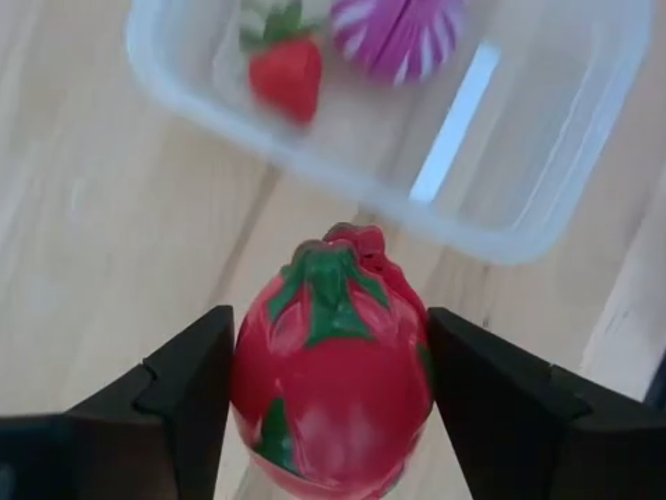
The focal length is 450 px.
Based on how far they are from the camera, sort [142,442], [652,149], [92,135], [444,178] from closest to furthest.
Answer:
1. [142,442]
2. [92,135]
3. [444,178]
4. [652,149]

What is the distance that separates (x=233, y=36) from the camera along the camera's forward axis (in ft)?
0.658

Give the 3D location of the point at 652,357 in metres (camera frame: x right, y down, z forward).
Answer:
(0.170, 0.058, 0.251)

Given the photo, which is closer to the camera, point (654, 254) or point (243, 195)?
point (243, 195)

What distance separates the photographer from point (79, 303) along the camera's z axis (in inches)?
7.62

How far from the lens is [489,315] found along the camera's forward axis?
23.2 centimetres

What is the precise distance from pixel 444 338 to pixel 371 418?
0.97 inches

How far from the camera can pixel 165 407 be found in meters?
0.060

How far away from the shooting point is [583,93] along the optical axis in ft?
0.771

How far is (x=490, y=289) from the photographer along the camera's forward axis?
23.1 centimetres

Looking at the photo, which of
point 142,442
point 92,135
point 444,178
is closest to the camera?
point 142,442

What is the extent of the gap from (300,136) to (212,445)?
0.155 m

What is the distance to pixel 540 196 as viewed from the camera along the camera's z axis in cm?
23.4

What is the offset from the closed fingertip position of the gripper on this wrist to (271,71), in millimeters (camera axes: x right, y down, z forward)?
(-27, -93, 74)

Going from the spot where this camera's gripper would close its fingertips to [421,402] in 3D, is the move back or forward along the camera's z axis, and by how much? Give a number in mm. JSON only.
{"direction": "back", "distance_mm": 21}

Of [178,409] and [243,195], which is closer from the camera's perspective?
[178,409]

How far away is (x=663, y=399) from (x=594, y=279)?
7.7 cm

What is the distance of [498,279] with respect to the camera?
0.232 metres

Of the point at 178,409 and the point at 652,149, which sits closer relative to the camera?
the point at 178,409

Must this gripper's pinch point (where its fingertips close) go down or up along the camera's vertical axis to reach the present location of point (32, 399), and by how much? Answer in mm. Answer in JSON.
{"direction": "down", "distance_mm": 48}

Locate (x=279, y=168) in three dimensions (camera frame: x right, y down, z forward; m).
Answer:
(-0.025, -0.038, 0.207)

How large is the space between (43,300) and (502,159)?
0.227 meters

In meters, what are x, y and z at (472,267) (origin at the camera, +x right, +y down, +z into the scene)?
(0.069, 0.009, 0.229)

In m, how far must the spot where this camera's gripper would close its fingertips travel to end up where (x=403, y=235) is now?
0.119

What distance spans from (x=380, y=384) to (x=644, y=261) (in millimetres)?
225

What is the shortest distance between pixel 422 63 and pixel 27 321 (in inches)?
8.04

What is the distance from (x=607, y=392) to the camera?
6.8 centimetres
